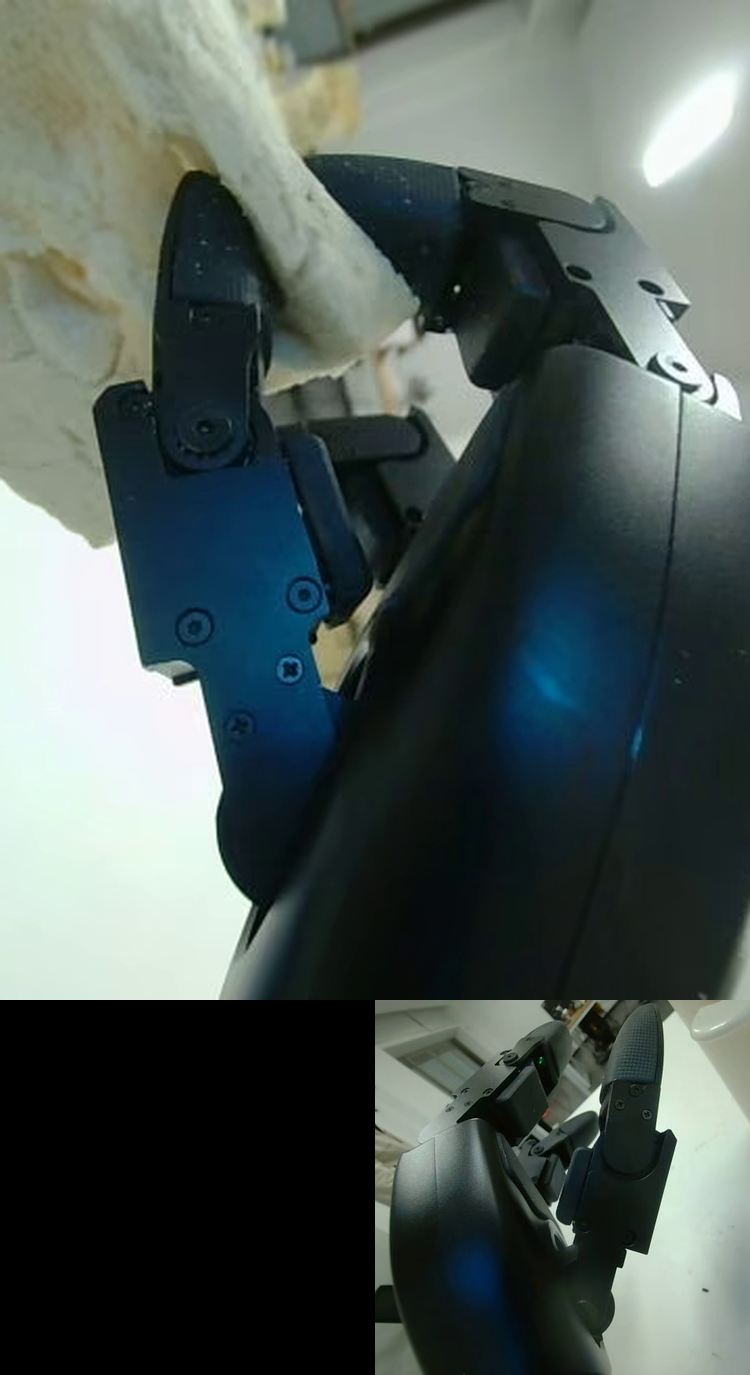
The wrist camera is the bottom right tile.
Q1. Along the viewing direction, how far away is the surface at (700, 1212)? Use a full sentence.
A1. Measured from the camera, the surface at (700, 1212) is 166 mm away.

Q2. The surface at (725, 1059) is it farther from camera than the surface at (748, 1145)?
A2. no

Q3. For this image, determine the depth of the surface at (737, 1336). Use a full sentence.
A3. Seen from the camera, the surface at (737, 1336) lies at a depth of 116 mm.

